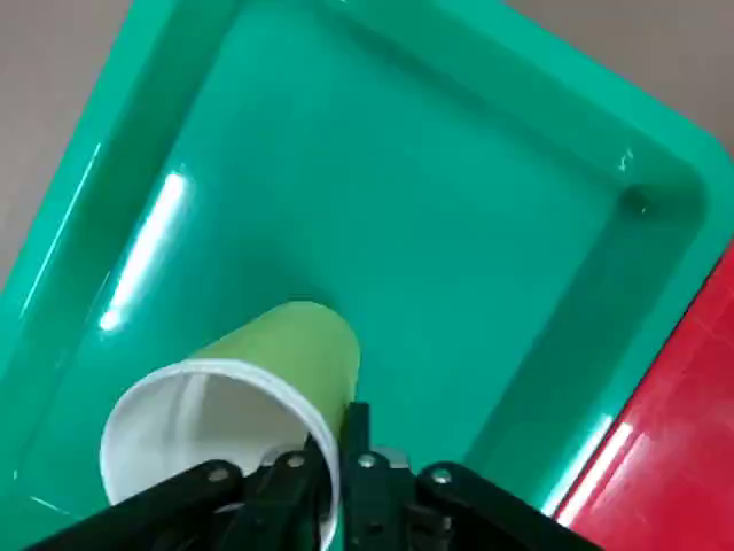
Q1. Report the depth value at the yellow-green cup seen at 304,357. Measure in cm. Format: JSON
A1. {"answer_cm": 14}

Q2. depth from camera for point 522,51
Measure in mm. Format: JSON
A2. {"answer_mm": 170}

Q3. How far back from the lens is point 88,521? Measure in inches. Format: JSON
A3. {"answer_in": 3}

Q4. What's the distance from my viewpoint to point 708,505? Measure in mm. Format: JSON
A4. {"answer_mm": 231}

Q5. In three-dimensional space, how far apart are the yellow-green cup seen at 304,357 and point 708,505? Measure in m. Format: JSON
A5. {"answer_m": 0.24}

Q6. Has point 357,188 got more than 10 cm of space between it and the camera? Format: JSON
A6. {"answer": true}

